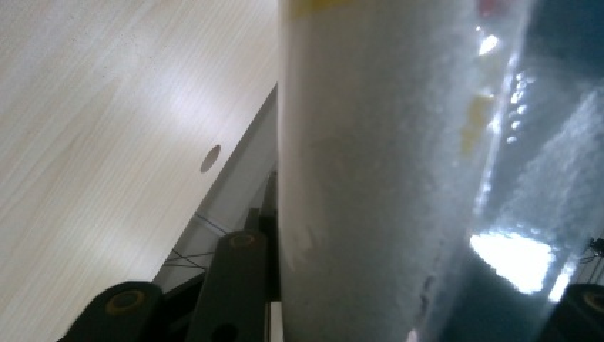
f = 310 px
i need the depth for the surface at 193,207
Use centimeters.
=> 46
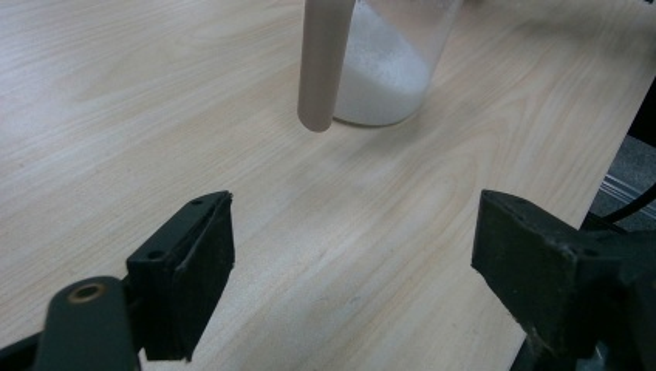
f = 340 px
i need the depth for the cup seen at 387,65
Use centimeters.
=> 16
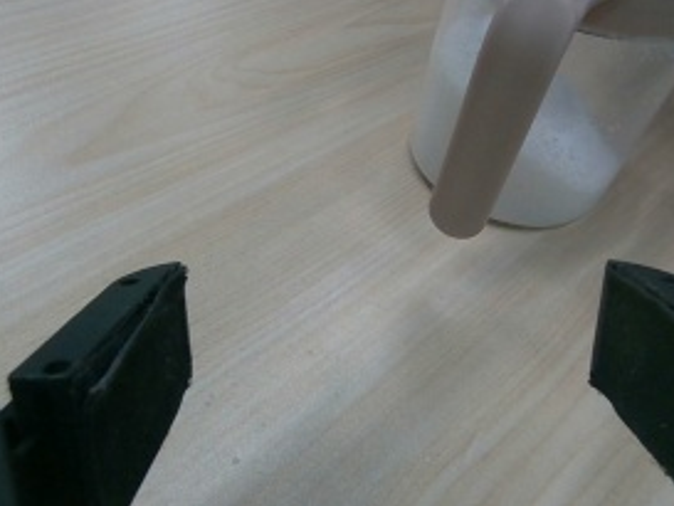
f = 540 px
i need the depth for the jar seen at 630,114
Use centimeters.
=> 16
